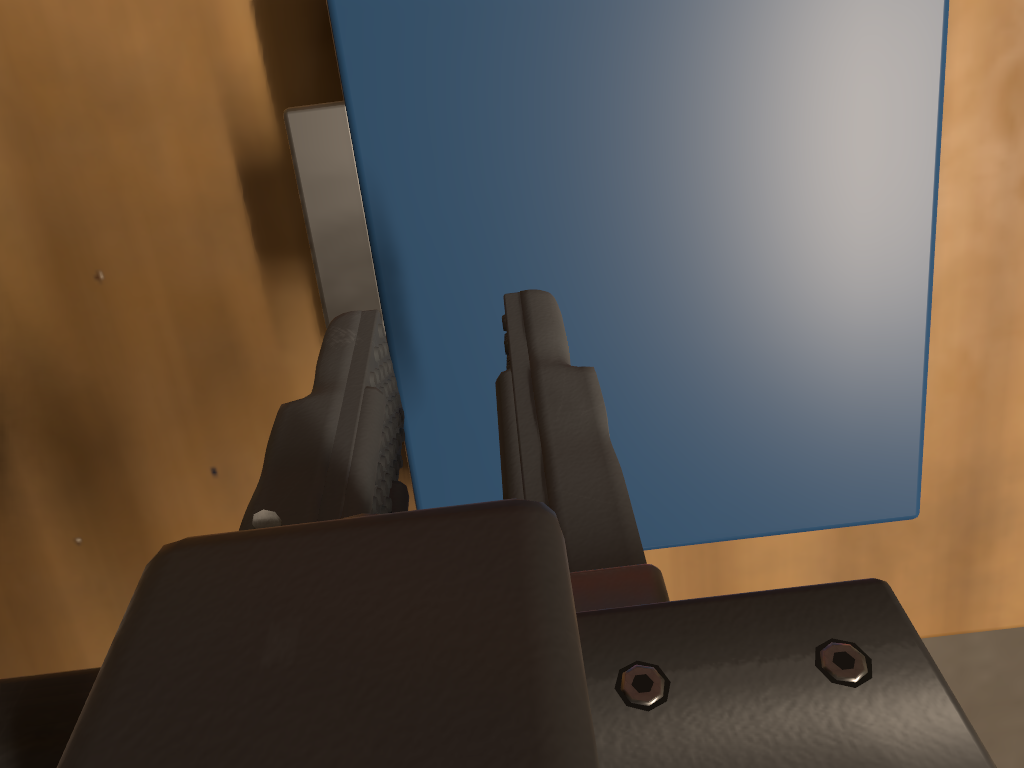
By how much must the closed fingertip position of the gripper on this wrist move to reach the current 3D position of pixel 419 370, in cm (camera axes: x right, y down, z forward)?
(-1.6, 0.1, 7.6)

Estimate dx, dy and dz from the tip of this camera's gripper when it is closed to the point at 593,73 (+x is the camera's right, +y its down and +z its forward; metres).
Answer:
(0.035, -0.081, 0.050)

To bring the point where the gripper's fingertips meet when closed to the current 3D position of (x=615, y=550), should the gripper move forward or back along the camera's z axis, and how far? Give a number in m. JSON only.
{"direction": "back", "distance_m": 0.066}

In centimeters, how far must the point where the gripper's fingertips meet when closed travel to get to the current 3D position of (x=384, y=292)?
7.6

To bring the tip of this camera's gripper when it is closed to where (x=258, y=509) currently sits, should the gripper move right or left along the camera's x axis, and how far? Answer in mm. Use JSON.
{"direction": "left", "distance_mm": 23}

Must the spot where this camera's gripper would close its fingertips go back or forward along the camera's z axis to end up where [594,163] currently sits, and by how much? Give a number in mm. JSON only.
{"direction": "forward", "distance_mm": 58}

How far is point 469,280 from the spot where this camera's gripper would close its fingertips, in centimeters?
7.2

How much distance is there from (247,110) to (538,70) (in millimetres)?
126

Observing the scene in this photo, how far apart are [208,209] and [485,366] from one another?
0.135 metres

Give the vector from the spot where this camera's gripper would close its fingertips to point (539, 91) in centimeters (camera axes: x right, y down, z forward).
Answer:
(2.0, -7.6, 5.1)

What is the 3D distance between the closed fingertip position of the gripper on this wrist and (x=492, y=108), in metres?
0.089

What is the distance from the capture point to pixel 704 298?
0.750ft

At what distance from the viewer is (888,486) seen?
0.820 feet

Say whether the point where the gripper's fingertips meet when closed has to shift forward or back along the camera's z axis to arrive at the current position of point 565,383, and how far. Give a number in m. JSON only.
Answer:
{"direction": "back", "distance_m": 0.037}

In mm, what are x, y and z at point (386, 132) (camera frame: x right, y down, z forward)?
(-35, -71, 212)

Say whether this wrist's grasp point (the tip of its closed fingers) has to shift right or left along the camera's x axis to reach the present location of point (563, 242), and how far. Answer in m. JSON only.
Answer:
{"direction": "right", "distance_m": 0.028}

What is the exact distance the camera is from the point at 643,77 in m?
0.209

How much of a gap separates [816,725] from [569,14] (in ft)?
0.628

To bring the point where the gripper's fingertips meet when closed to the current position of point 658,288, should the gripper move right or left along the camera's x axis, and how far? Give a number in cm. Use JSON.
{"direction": "right", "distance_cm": 5.7}

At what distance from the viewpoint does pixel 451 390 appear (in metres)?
0.236
